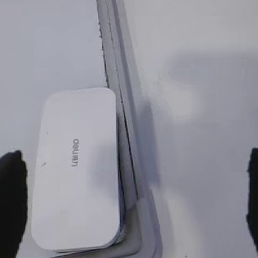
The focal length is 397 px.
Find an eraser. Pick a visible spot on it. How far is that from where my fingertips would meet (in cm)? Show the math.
Where the fingertips would meet: at (135, 175), depth ≈ 12.1 cm
Eraser: at (79, 168), depth ≈ 29.0 cm
Forward = object depth − fingertip depth = 29.0 − 12.1 = 16.9 cm
Right of the fingertips ≈ -4.3 cm
Down from the fingertips ≈ 3.0 cm
Total distance = √(forward² + right² + down²) = √(16.9² + (-4.3)² + 3.0²) = 17.7 cm
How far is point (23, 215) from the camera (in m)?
0.116
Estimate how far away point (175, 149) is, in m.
0.331
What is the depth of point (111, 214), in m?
0.268
